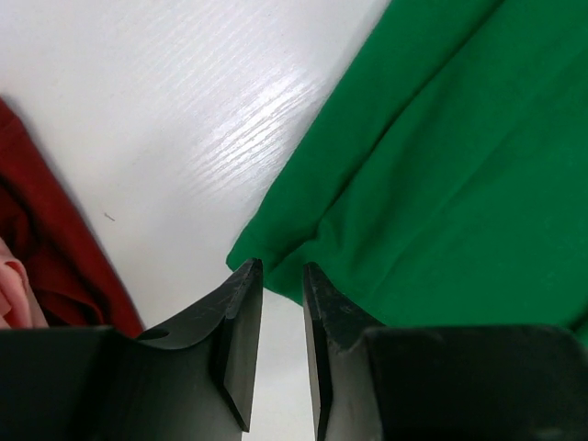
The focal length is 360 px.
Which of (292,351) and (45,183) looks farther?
(292,351)

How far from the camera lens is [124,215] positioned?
0.18 meters

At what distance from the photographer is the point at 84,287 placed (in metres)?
0.19

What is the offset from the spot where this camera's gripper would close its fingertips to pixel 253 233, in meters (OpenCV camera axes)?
(-0.015, -0.012, 0.024)

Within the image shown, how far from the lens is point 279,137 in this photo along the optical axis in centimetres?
16.0

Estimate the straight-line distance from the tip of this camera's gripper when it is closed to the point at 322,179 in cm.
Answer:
4.2

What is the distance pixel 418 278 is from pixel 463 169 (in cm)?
5.9

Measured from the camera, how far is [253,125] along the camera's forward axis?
0.16 meters

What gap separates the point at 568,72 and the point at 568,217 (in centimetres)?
6.2

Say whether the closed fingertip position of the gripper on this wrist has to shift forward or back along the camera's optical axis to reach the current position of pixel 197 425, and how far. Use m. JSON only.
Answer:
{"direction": "back", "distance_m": 0.083}

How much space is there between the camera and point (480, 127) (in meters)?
0.14

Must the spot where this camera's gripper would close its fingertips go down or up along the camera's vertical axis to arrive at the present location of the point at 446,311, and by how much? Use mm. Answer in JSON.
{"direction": "down", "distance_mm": 28}

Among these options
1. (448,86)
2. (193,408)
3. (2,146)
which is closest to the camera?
(193,408)

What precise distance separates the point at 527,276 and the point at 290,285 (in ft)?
0.38

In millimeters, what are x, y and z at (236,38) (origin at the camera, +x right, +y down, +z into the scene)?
(-25, -77, 147)

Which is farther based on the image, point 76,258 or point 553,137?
point 76,258

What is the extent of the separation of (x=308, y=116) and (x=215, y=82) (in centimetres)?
4.3

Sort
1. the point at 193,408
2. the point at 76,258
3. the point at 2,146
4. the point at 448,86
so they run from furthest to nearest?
the point at 76,258
the point at 2,146
the point at 448,86
the point at 193,408

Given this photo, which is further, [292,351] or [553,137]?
[292,351]

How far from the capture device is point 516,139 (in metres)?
0.15

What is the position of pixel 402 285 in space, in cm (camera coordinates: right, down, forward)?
(5.3, 3.0, 18.0)

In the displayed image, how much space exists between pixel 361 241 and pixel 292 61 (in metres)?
0.08

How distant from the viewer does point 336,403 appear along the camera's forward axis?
2.36 inches

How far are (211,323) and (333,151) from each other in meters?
0.10

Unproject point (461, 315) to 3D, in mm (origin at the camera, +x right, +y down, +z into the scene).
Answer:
(85, 46, 184)

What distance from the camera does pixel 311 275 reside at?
4.82 inches

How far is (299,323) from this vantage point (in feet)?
0.65
